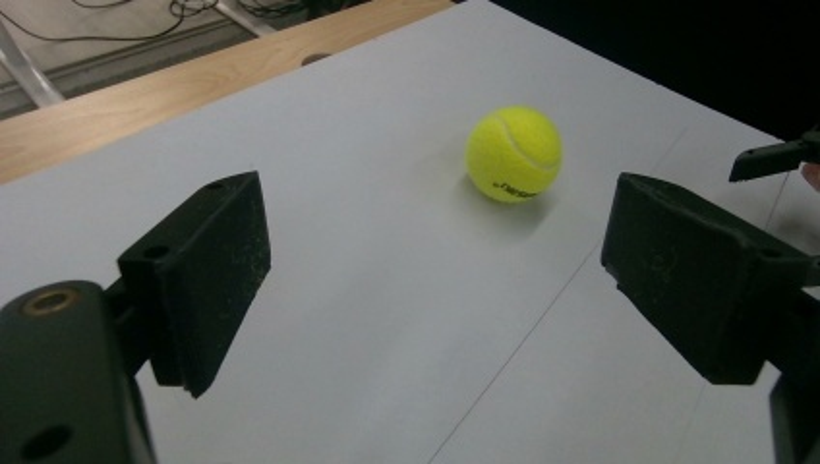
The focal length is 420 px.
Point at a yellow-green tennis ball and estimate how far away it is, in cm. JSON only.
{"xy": [513, 142], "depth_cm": 26.4}
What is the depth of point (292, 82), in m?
0.373
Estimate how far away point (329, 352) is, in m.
0.218
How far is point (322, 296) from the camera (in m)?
0.239
